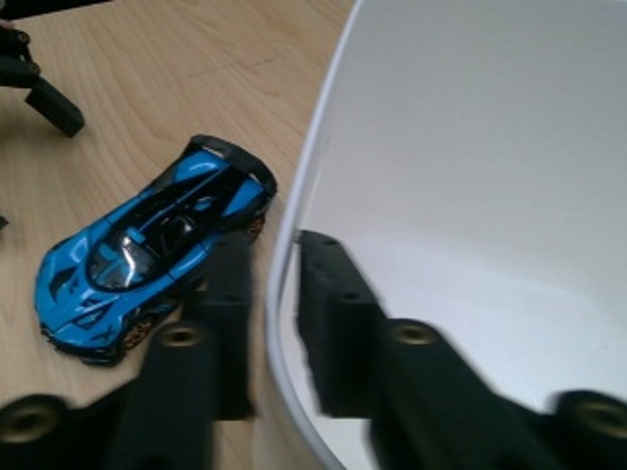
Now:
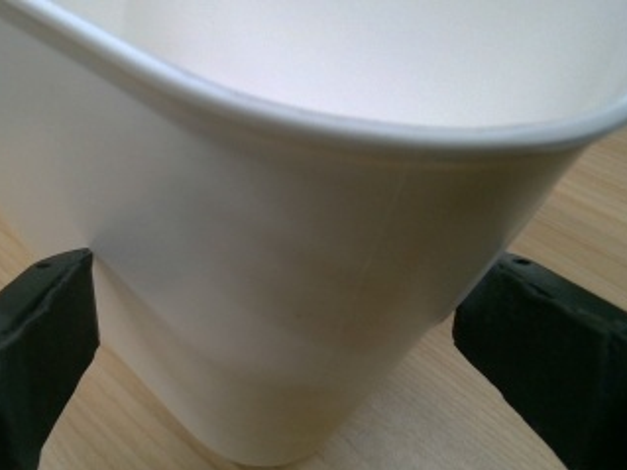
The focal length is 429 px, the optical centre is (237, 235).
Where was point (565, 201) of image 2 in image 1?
out of view
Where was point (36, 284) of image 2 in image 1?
on the gripper
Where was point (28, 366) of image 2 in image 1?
on the gripper
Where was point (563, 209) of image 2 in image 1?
out of view
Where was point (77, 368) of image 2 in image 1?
on the gripper
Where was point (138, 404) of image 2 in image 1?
out of view
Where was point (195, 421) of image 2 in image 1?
out of view
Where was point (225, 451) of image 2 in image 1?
out of view
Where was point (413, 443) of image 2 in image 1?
out of view
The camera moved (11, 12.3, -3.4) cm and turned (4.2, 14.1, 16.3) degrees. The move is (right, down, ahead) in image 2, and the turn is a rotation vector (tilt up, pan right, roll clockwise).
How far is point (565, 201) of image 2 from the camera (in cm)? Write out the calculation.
Same point in image 1: out of view, so can't triangulate
Depth ≈ 25.7 cm
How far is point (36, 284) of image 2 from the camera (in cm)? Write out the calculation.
Same point in image 1: it moves with the camera, so can't triangulate
Depth ≈ 7.6 cm
